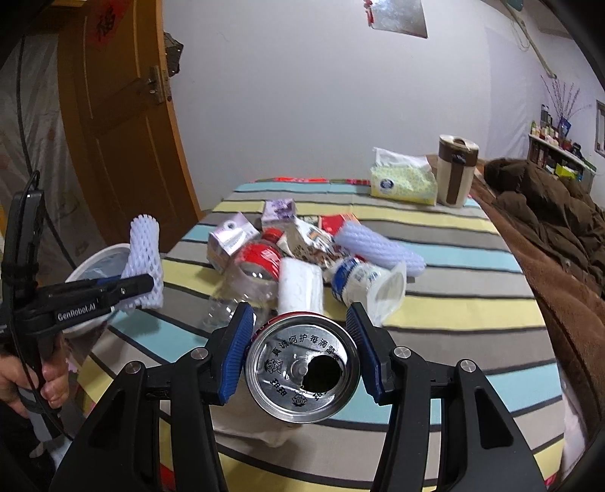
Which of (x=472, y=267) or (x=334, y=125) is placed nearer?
(x=472, y=267)

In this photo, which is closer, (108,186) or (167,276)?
(167,276)

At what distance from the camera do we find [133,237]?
0.194 meters

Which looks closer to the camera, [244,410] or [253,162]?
[244,410]

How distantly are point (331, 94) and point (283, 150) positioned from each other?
1.436 feet

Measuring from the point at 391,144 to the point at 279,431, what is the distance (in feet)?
4.915

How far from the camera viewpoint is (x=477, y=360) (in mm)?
158

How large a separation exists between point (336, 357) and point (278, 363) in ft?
0.078

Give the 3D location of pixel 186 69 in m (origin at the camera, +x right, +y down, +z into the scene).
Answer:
(-0.627, -1.025, 0.909)

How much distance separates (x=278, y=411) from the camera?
76 mm

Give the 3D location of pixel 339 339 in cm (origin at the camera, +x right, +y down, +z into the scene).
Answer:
(1.8, 3.7, 9.1)

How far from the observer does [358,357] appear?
0.286ft

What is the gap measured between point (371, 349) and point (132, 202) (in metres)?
1.404

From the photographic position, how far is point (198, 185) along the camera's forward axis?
54.01 inches

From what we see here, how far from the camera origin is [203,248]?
0.356 m

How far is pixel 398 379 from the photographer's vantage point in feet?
0.214

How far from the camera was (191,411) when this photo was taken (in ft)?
0.155
